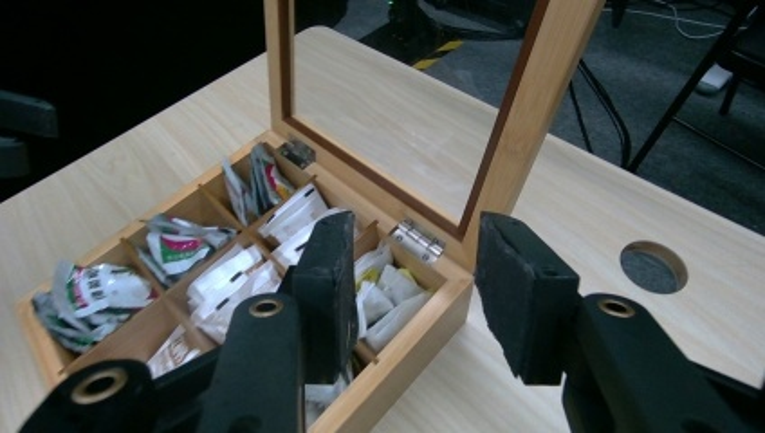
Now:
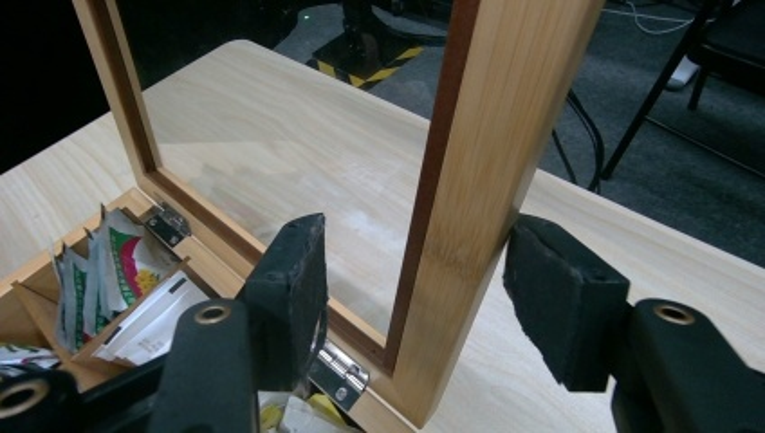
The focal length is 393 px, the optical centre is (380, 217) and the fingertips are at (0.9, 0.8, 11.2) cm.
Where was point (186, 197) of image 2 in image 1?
[315, 134]
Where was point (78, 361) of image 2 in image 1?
[250, 232]
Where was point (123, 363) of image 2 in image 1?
[271, 241]
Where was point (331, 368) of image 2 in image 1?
[416, 246]
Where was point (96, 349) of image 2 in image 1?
[260, 226]
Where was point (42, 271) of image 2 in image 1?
[214, 179]
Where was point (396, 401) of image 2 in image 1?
[461, 259]
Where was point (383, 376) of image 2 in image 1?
[455, 241]
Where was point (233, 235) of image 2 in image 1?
[352, 159]
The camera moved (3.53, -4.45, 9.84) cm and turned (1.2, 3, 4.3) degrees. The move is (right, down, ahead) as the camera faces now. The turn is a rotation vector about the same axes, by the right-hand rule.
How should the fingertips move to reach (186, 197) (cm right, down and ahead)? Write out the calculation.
In image 1: (315, 134)
Lens distortion: small
Without the rotation = (315, 134) rotated by (-1.2, -3, -4.3) degrees = (288, 148)
Shift in x = 288 - 186 = 102 px
Pixels from centre = 288 - 380 = -92 px
Depth = (focal length × move right - pixels from centre × move ahead) / shift = (393 × 3.53 - (-92) × 9.84) / 102 = (1387.29 - (-905.28)) / 102 = 2292.57 / 102 = 22.5 cm
Right of the camera = (x - centre x) × depth / focal length = (186 - 380) × 22.5 / 393 = -11.1 cm
Down from the camera = (y - centre y) × depth / focal length = (197 - 217) × 22.5 / 393 = -1.1 cm
Offset = (right, down, depth) - fingertips = (-11.1, -1.1, 22.5) - (0.9, 0.8, 11.2) = (-12.0, -1.9, 11.3) cm
Between the fingers? no
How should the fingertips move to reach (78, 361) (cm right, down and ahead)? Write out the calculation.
In image 1: (250, 232)
Lens distortion: small
Without the rotation = (250, 232) rotated by (-1.2, -3, -4.3) degrees = (228, 251)
Shift in x = 228 - 78 = 150 px
Pixels from centre = 228 - 380 = -152 px
Depth = (focal length × move right - pixels from centre × move ahead) / shift = (393 × 3.53 - (-152) × 9.84) / 150 = (1387.29 - (-1495.68)) / 150 = 2882.97 / 150 = 19.2 cm
Right of the camera ≈ -14.9 cm
Down from the camera ≈ 7.2 cm
Offset = (right, down, depth) - fingertips = (-14.9, 7.2, 19.2) - (0.9, 0.8, 11.2) = (-15.8, 6.4, 8.0) cm
Between the fingers? no
